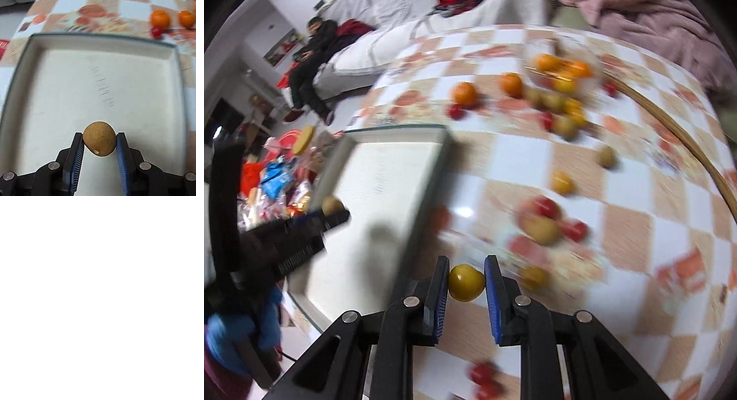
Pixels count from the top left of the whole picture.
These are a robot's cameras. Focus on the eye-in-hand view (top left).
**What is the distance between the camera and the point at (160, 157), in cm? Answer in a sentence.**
Along the camera's viewing axis, the point at (160, 157) is 16.2 cm out.

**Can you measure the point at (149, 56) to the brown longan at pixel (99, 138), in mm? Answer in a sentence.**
The point at (149, 56) and the brown longan at pixel (99, 138) sit about 157 mm from each other.

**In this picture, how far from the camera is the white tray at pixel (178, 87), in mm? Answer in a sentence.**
The distance between the lens and the white tray at pixel (178, 87) is 172 mm.

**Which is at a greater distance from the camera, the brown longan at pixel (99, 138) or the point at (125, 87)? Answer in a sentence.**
Of the brown longan at pixel (99, 138) and the point at (125, 87), the more distant from the viewpoint is the point at (125, 87).

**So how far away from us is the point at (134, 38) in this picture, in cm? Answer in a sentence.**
The point at (134, 38) lies at roughly 18.8 cm from the camera.

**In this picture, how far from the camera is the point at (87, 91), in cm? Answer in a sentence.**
From the viewpoint of this photo, the point at (87, 91) is 19.2 cm away.

